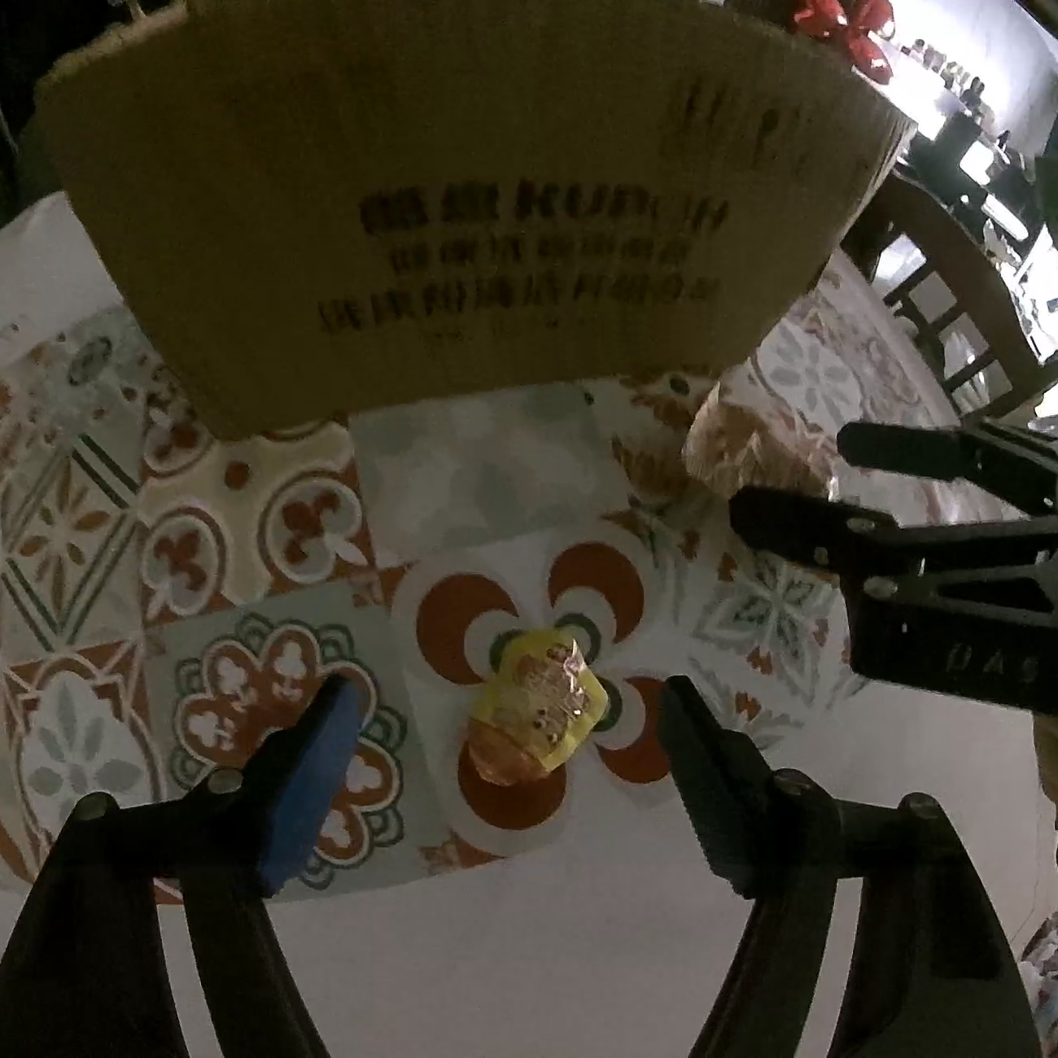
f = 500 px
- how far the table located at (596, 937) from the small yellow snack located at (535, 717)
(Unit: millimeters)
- 82 mm
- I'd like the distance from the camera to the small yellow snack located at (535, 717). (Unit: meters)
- 0.13 m
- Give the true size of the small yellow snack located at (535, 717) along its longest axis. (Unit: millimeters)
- 47 mm
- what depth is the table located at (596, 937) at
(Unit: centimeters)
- 13 cm
